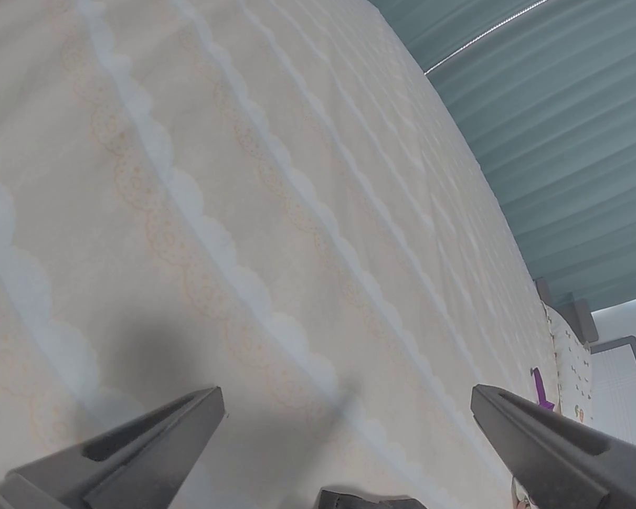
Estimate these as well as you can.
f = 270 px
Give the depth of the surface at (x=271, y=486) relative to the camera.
9.6cm
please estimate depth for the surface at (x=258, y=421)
10.6cm
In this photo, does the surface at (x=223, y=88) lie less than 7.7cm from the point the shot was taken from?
nope
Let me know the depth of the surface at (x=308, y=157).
19.2cm
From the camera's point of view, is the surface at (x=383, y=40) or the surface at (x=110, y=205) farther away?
the surface at (x=383, y=40)
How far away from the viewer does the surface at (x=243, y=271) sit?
12.9cm
